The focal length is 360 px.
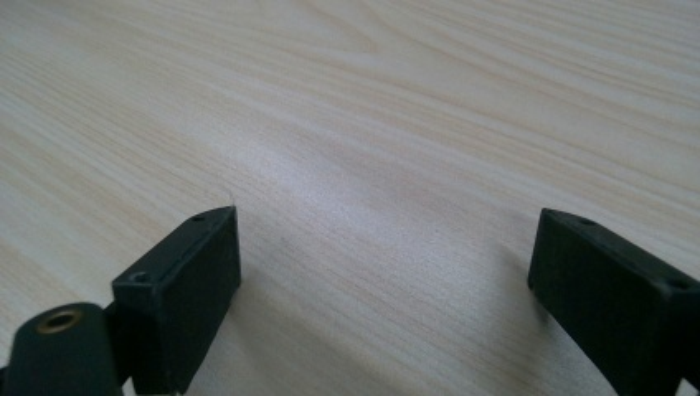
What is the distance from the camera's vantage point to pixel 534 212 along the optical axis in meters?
0.111

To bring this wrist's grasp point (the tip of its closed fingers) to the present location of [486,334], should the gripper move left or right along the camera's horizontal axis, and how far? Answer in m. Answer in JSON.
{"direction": "right", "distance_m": 0.027}

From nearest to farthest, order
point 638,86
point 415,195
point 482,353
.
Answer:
point 482,353
point 415,195
point 638,86

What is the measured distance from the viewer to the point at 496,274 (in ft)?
0.333

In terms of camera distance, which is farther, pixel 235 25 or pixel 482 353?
pixel 235 25

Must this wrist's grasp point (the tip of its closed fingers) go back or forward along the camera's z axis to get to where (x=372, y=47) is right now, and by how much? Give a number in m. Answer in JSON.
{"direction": "forward", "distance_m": 0.035}

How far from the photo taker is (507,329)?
0.310ft

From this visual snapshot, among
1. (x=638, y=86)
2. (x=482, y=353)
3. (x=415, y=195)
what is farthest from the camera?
(x=638, y=86)

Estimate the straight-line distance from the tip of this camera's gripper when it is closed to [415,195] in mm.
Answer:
15

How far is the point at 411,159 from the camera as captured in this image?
12.1cm

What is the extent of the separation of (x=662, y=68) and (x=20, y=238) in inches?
9.20

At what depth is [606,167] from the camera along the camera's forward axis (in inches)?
4.67

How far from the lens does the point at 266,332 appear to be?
0.310 ft

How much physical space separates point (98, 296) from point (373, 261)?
0.078 m

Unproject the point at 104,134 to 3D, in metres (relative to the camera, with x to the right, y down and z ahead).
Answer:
(-0.086, -0.023, 0.126)

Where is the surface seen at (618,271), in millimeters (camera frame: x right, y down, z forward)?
(50, 13, 66)

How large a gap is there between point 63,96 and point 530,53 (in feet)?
0.603

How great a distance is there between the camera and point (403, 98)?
0.134m

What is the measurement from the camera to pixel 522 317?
9.6 centimetres

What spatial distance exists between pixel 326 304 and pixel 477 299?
42 millimetres

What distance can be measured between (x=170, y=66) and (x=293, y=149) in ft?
0.216

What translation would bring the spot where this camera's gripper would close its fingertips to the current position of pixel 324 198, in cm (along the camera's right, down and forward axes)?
(-1.7, -0.8, 0.1)

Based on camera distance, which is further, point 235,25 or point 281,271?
point 235,25

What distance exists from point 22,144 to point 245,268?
0.095 meters

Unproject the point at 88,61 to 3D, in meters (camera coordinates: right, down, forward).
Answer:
(-0.105, -0.056, 0.144)

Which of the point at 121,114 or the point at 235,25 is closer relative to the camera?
the point at 121,114

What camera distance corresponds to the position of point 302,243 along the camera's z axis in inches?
4.19
